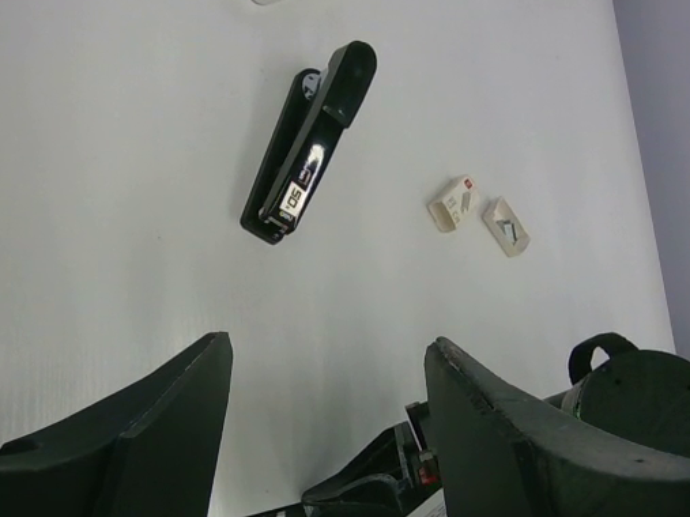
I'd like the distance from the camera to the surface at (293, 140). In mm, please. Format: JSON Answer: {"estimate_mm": 392}
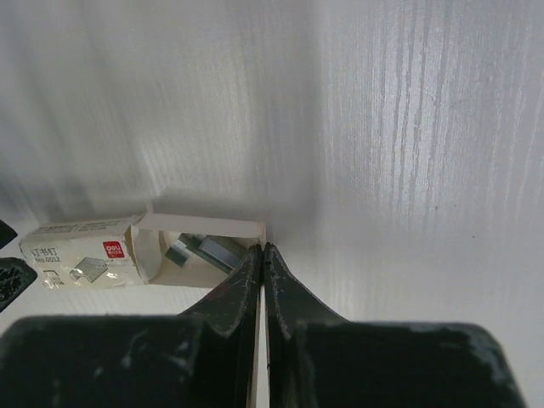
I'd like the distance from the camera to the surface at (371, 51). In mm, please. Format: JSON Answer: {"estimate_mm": 111}
